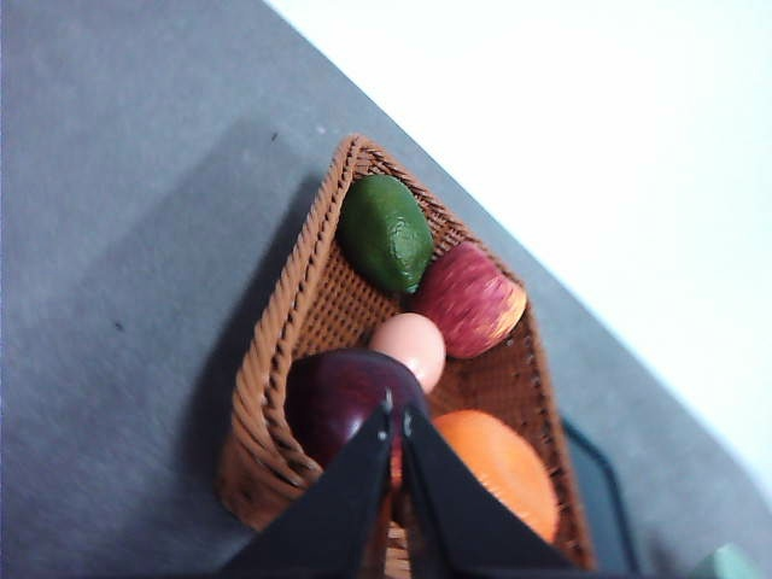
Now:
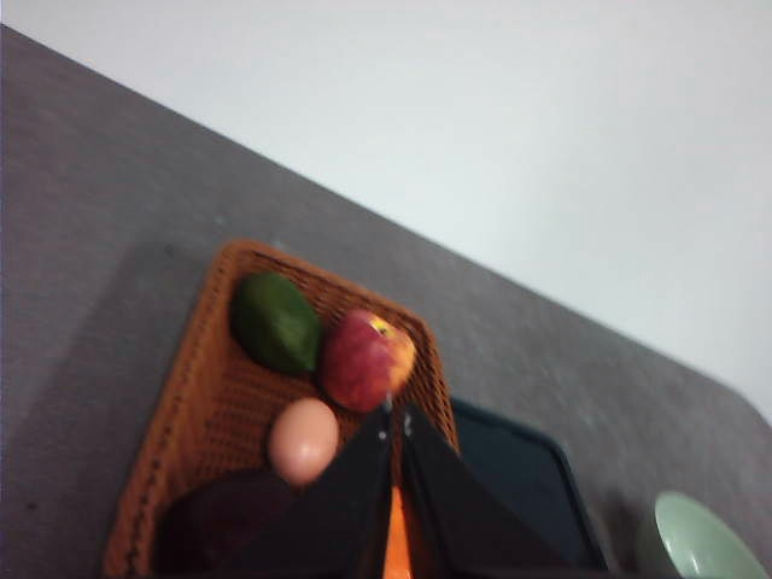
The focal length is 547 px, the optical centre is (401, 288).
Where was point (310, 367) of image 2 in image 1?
[412, 289]
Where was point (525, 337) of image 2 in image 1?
[581, 349]
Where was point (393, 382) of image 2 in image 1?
[497, 330]
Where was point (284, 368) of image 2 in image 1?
[384, 282]
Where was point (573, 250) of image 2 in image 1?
[642, 278]
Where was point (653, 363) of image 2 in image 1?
[687, 418]
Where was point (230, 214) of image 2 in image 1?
[331, 130]
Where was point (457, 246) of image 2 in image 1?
[527, 243]
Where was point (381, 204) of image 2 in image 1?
[465, 177]
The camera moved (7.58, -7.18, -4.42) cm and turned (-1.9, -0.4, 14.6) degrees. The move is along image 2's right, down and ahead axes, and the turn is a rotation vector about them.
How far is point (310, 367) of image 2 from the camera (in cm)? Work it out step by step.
In image 1: (412, 289)
Lens distortion: small
Without the rotation = (412, 289) rotated by (1.9, 0.4, -14.6) degrees = (413, 268)
Disparity in x = 413 - 310 = 103 px
Pixels from centre = 413 - 401 = 12 px
Depth = (focal length × move right - pixels from centre × move ahead) / disparity = (547 × 7.58 - 12 × (-4.42)) / 103 = (4146.26 - (-53.04)) / 103 = 4199.3 / 103 = 40.8 cm
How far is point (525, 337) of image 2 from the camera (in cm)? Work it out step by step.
In image 1: (581, 349)
Lens distortion: small
Without the rotation = (581, 349) rotated by (1.9, 0.4, -14.6) degrees = (592, 283)
Disparity in x = 592 - 525 = 67 px
Pixels from centre = 592 - 401 = 191 px
Depth = (focal length × move right - pixels from centre × move ahead) / disparity = (547 × 7.58 - 191 × (-4.42)) / 67 = (4146.26 - (-844.22)) / 67 = 4990.48 / 67 = 74.5 cm
